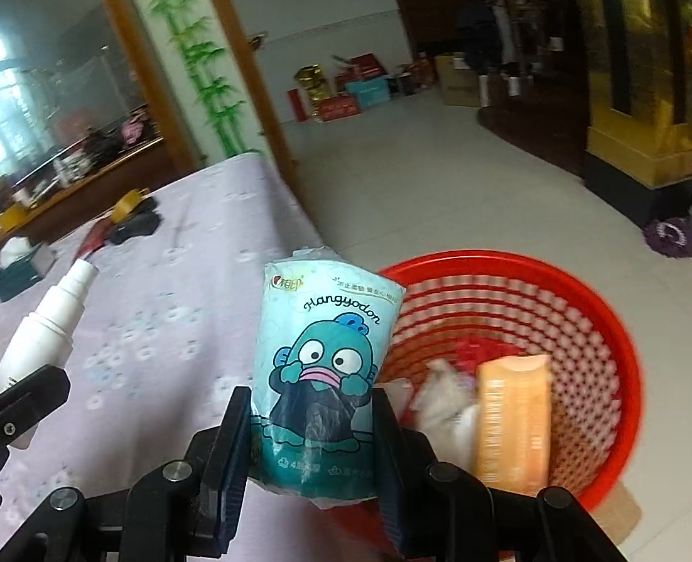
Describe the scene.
A black gripper holds a teal packet with a cartoon character on it, in a room with a pale tiled floor. A table with a light floral cloth is on the left, and a red plastic basket with some items in it is on the right. Boxes and other things sit by the wall in the background.
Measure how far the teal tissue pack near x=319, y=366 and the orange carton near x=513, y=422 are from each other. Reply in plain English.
A straight line from the teal tissue pack near x=319, y=366 to the orange carton near x=513, y=422 would be 0.166 metres long.
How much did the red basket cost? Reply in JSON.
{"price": null, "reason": "The photo doesn't show what the basket cost."}
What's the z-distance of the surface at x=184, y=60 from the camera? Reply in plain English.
The distance from the camera to the surface at x=184, y=60 is 0.897 metres.
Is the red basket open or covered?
Open at the top.
